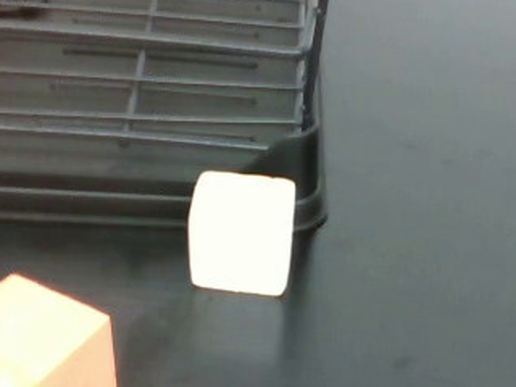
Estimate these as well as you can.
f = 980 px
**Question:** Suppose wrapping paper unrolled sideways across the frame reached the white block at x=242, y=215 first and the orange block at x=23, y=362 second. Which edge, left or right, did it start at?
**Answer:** right

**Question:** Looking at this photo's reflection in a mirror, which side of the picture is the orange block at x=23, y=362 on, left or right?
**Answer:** right

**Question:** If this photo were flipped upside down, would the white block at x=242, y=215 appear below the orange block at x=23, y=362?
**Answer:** yes

